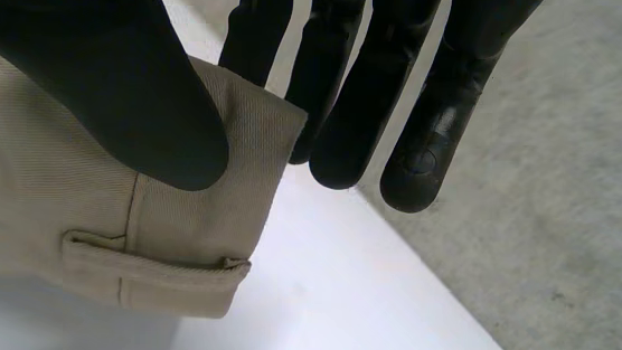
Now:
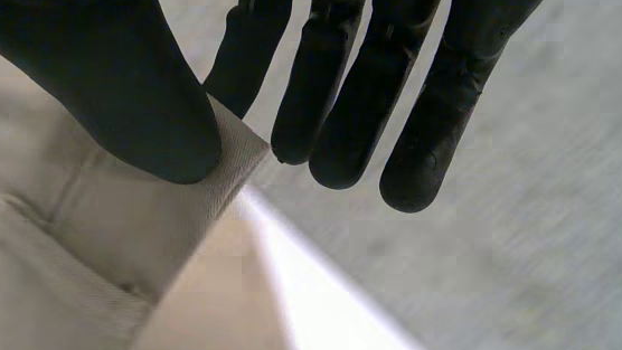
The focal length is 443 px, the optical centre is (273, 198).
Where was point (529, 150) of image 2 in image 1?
[603, 119]
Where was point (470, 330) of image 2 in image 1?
[514, 291]
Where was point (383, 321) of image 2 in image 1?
[429, 275]
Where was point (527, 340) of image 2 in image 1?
[571, 306]
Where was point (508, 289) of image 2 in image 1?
[559, 255]
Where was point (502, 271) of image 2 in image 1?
[556, 238]
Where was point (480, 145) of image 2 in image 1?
[550, 111]
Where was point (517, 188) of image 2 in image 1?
[583, 157]
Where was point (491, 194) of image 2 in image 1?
[555, 161]
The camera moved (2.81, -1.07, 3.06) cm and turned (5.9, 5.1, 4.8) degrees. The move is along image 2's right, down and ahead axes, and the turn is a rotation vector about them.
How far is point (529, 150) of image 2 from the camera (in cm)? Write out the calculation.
In image 1: (603, 119)
Lens distortion: small
Without the rotation = (603, 119) rotated by (-5.9, -5.1, -4.8) degrees = (536, 145)
Parallax in x = 536 - 529 = 7 px, too small to triangulate
Estimated depth ≈ 55.9 cm
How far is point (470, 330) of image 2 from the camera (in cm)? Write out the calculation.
In image 1: (514, 291)
Lens distortion: small
Without the rotation = (514, 291) rotated by (-5.9, -5.1, -4.8) degrees = (479, 316)
Parallax in y = 316 - 330 = -14 px
Pixels from centre = 316 - 198 = 118 px
Depth = (focal length · move down - pixels from centre · move ahead) / parallax = (443 · (-1.07) - 118 · 3.06) / (-14) = (-474.01 - 361.08) / (-14) = -835.09 / (-14) = 59.6 cm
